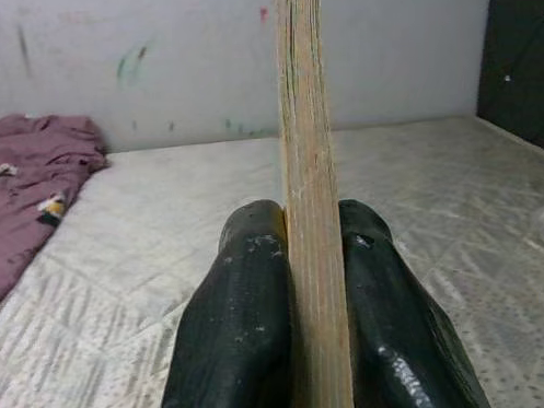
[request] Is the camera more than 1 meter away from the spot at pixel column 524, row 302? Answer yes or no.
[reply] no
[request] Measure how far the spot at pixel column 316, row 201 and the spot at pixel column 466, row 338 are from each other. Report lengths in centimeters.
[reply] Approximately 63.0 centimeters.
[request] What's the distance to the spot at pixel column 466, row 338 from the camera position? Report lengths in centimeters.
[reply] That's 61.7 centimeters.
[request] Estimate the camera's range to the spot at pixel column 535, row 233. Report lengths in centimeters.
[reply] Depth: 84.0 centimeters.
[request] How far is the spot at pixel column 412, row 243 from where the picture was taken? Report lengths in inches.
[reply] Depth: 33.0 inches.
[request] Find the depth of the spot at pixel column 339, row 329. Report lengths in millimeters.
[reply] I'd say 66 millimeters.
